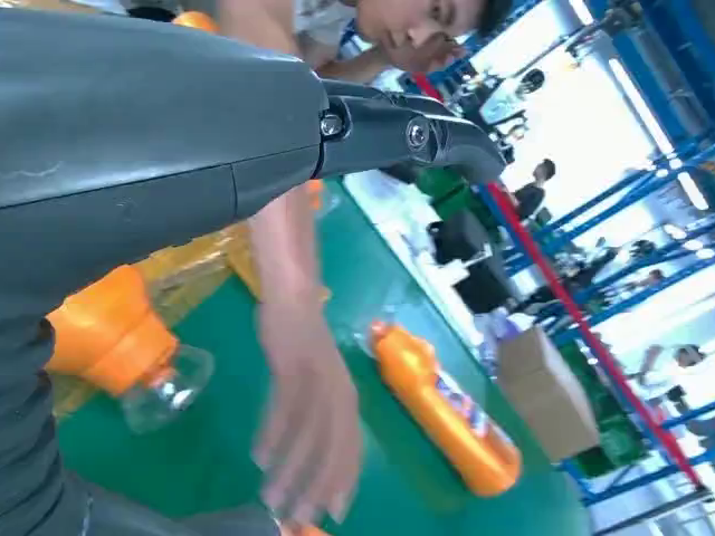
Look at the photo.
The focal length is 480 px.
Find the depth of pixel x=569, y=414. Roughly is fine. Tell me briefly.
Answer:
From the viewpoint of this photo, pixel x=569, y=414 is 89 centimeters away.
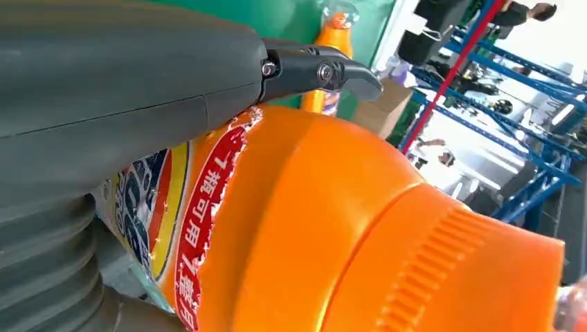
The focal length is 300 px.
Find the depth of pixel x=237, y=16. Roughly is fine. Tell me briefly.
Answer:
From the viewpoint of this photo, pixel x=237, y=16 is 36 centimeters away.
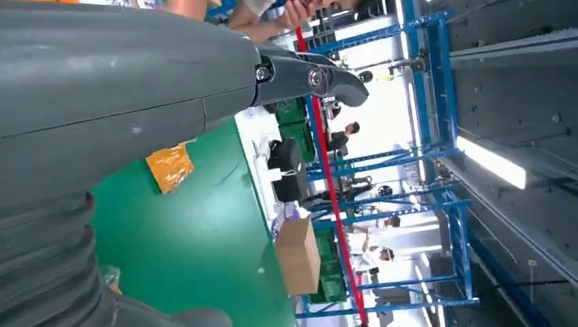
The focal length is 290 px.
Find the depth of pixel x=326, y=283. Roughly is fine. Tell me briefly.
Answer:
From the viewpoint of this photo, pixel x=326, y=283 is 267 centimeters away.
